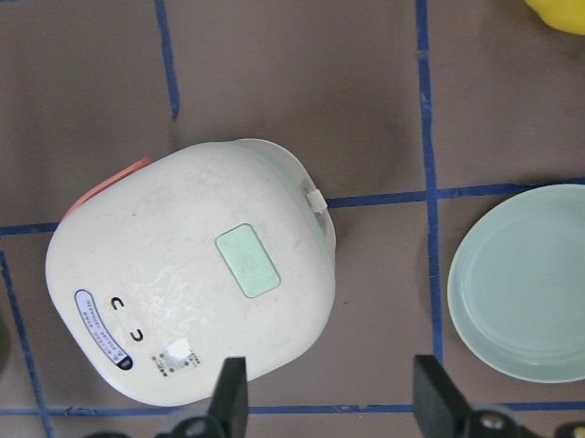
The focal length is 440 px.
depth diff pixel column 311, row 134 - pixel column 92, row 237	5.8 inches
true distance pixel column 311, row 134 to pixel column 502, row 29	7.7 inches
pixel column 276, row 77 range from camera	16.7 inches
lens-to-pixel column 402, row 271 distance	17.8 inches
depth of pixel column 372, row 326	18.6 inches
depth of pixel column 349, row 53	16.1 inches
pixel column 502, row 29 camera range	15.3 inches
